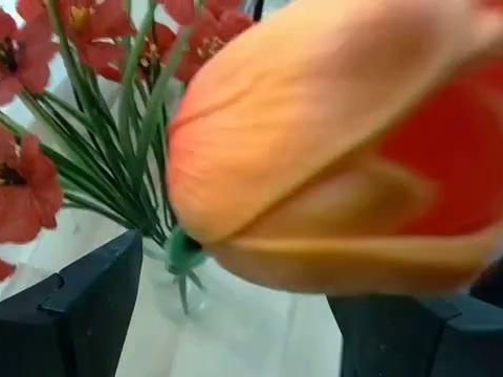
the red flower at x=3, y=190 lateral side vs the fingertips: Left
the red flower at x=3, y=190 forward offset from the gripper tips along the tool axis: 18mm
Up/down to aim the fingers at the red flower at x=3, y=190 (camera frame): Up
